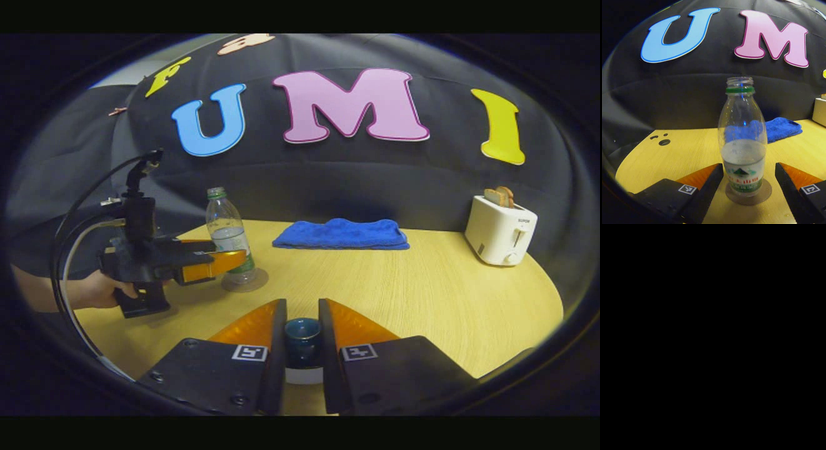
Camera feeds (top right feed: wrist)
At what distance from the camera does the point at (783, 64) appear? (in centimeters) 36.2 centimeters.
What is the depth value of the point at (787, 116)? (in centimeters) 46.7 centimeters.
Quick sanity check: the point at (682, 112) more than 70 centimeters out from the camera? No.
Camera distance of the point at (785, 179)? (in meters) 0.081 meters.
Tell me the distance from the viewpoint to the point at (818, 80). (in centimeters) 36.2 centimeters.
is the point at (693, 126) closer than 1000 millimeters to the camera Yes.
